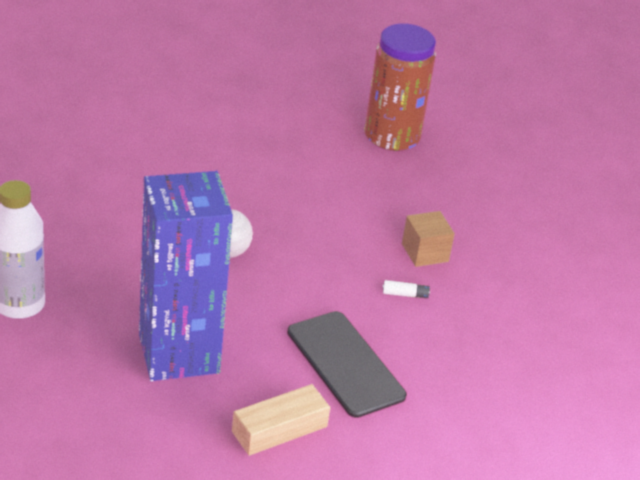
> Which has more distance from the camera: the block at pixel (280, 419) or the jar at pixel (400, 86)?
jar
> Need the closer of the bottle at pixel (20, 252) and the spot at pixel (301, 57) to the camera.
bottle at pixel (20, 252)
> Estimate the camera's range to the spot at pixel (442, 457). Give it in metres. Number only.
1.4
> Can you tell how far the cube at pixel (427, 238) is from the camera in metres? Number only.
1.6
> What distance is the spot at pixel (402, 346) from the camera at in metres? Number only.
1.5
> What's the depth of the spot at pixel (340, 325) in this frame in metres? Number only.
1.5
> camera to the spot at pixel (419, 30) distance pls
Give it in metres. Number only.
1.7
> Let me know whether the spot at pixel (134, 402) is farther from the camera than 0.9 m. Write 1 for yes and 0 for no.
1
